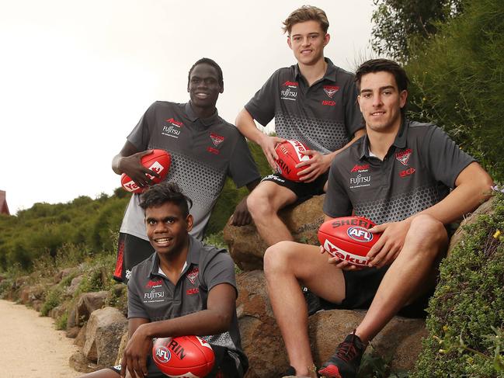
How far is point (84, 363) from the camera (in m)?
8.49
